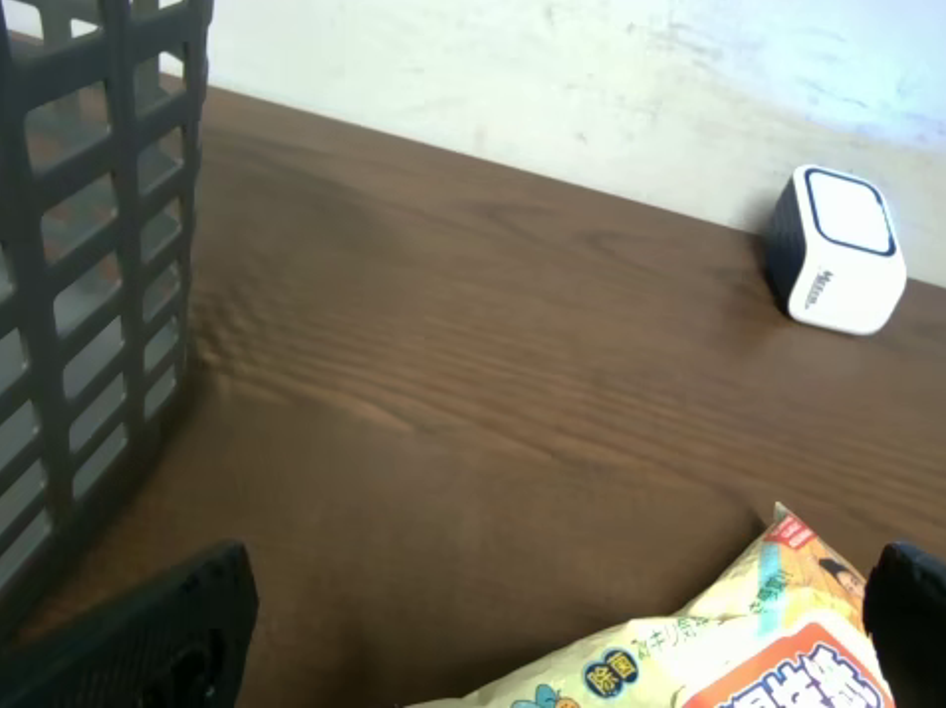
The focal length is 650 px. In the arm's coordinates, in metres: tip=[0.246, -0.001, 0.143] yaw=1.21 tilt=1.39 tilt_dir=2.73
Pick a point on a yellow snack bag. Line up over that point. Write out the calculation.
Yellow snack bag: at (764, 647)
Where the gripper would land: below the picture
Offset right in the picture ≈ 0.106 m
Offset up in the picture ≈ 0.061 m
Picture right, in the arm's axes = (cos(yaw), sin(yaw)) = (cos(1.21), sin(1.21)) = (0.353, 0.936)
Picture up, in the arm's axes = (-sin(yaw), cos(yaw)) = (-0.936, 0.353)
Move = offset right * picture right + offset up * picture up = 0.106 * (0.353, 0.936) + 0.061 * (-0.936, 0.353) = (-0.020, 0.121) m
Goal = tip + move = (0.246, -0.001) + (-0.020, 0.121) = (0.226, 0.120) m
Distance to move = sqrt((-0.020)^2 + 0.121^2) = 0.123 m
Lined up before moving (within 0.02 m)? 0.123 >= 0.02, so no
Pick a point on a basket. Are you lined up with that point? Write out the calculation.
Basket: at (60, 74)
Where the gripper would land: below the picture
Offset right in the picture ≈ -0.108 m
Offset up in the picture ≈ 0.078 m
Picture right, in the arm's axes = (cos(yaw), sin(yaw)) = (cos(1.21), sin(1.21)) = (0.353, 0.936)
Picture up, in the arm's axes = (-sin(yaw), cos(yaw)) = (-0.936, 0.353)
Move = offset right * picture right + offset up * picture up = -0.108 * (0.353, 0.936) + 0.078 * (-0.936, 0.353) = (-0.111, -0.074) m
Goal = tip + move = (0.246, -0.001) + (-0.111, -0.074) = (0.135, -0.075) m
Distance to move = sqrt((-0.111)^2 + (-0.074)^2) = 0.133 m
Lined up (within 0.02 m)? 0.133 >= 0.02, so no
